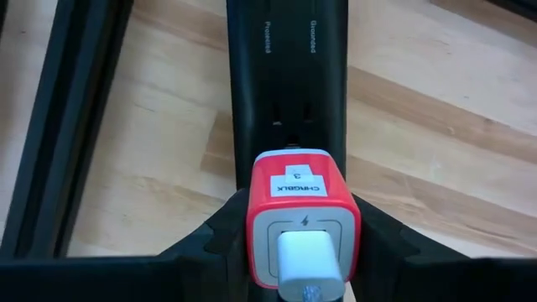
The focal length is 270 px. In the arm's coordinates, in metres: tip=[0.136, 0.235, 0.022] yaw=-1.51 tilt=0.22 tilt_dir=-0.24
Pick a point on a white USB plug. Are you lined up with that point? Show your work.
White USB plug: at (308, 262)
Where the gripper would land: (296, 200)
Gap right in the image ≈ -0.003 m
Gap up in the image ≈ -0.002 m
Image right, in the arm's axes = (cos(yaw), sin(yaw)) = (cos(-1.51), sin(-1.51)) = (0.061, -0.998)
Image up, in the arm's axes = (-sin(yaw), cos(yaw)) = (0.998, 0.061)
Move = gap right × image right + gap up × image up = -0.003 × (0.061, -0.998) + (-0.002) × (0.998, 0.061) = (-0.002, 0.003) m
New position = tip + move = (0.136, 0.235) + (-0.002, 0.003) = (0.134, 0.238) m
Length of the move = √((-0.002)² + 0.003²) = 0.004 m
Lined up (within 0.02 m)? 0.004 < 0.02, so yes
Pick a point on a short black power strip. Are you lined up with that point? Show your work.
Short black power strip: at (289, 84)
Where the gripper would land: (296, 200)
Gap right in the image ≈ -0.004 m
Gap up in the image ≈ 0.045 m
Image right, in the arm's axes = (cos(yaw), sin(yaw)) = (cos(-1.51), sin(-1.51)) = (0.061, -0.998)
Image up, in the arm's axes = (-sin(yaw), cos(yaw)) = (0.998, 0.061)
Move = gap right × image right + gap up × image up = -0.004 × (0.061, -0.998) + 0.045 × (0.998, 0.061) = (0.045, 0.007) m
New position = tip + move = (0.136, 0.235) + (0.045, 0.007) = (0.181, 0.242) m
Length of the move = √(0.045² + 0.007²) = 0.046 m
Lined up (within 0.02 m)? 0.046 ≥ 0.02, so no
